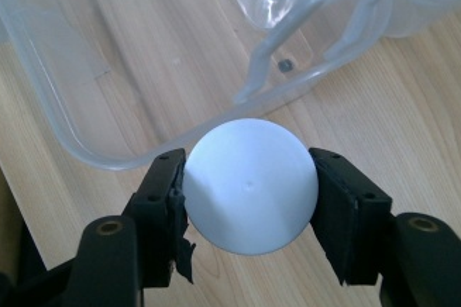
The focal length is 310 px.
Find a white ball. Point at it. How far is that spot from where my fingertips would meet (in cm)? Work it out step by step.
Where the fingertips would meet: at (245, 168), depth ≈ 11.2 cm
White ball: at (251, 186), depth ≈ 7.9 cm
Forward = object depth - fingertip depth = 7.9 - 11.2 = -3.3 cm
Right of the fingertips ≈ -0.1 cm
Down from the fingertips ≈ 0.3 cm
Straight-line distance = sqrt(forward^2 + right^2 + down^2) = sqrt((-3.3)^2 + (-0.1)^2 + 0.3^2) = 3.3 cm
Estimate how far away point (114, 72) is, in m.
0.259
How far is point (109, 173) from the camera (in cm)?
25.1
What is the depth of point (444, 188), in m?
0.253
